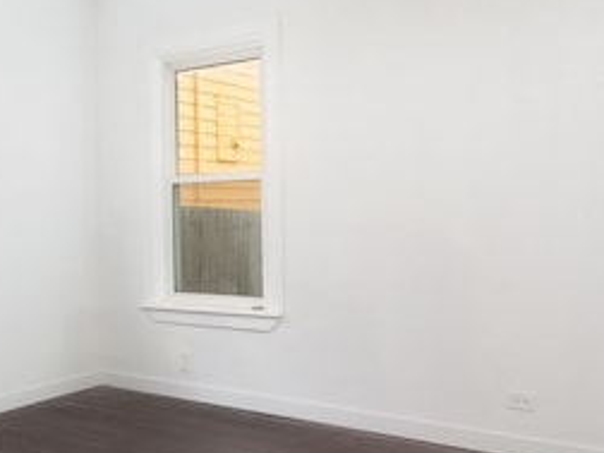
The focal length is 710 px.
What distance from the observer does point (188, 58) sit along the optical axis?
14.4ft

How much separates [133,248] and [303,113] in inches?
57.6

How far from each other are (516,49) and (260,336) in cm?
199

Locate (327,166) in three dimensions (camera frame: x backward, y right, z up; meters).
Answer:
(-3.88, 0.11, 0.32)

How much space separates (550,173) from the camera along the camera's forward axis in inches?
133

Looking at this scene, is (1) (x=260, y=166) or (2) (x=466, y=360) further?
(1) (x=260, y=166)

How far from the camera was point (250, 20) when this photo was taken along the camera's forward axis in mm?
4073

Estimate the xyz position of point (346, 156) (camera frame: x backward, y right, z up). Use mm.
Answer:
(-3824, 206, 367)

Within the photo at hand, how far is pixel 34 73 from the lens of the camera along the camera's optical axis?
4205mm

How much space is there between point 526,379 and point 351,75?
172 cm

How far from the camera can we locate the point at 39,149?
4.24 meters

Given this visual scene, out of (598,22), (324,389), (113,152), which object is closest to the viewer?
(598,22)

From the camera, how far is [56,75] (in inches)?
172

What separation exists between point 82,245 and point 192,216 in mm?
783

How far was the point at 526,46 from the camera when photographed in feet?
11.2

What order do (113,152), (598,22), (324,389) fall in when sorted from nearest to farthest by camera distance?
(598,22), (324,389), (113,152)

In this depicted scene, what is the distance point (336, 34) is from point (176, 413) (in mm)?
2291

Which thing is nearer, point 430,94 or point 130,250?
point 430,94

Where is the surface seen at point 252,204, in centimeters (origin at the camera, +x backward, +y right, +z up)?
(-422, -32, 13)

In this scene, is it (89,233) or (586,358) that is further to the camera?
(89,233)

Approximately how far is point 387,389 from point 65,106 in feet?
8.64

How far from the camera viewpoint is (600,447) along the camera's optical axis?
3.30 meters

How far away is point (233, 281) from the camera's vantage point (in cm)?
433
